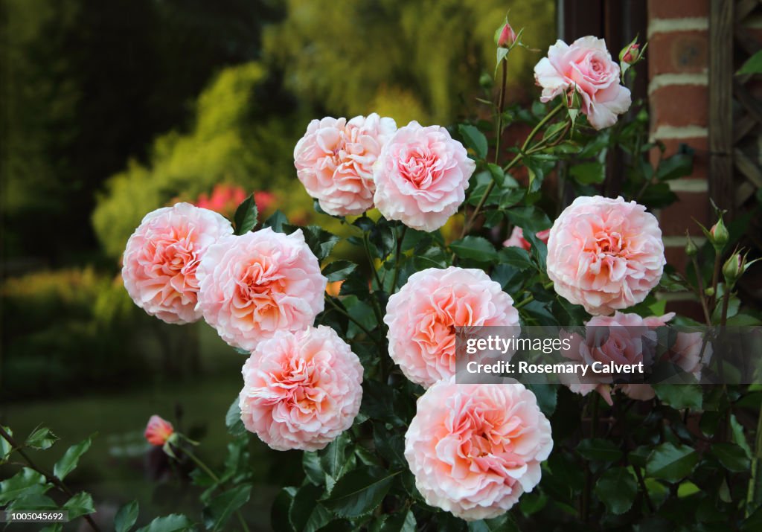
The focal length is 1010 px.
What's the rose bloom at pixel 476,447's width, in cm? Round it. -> 9
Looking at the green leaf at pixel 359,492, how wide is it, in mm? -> 31
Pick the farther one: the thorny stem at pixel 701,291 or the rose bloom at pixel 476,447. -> thorny stem
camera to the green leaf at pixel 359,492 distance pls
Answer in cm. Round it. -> 69
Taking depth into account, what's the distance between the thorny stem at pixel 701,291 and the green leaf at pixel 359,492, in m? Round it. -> 0.30
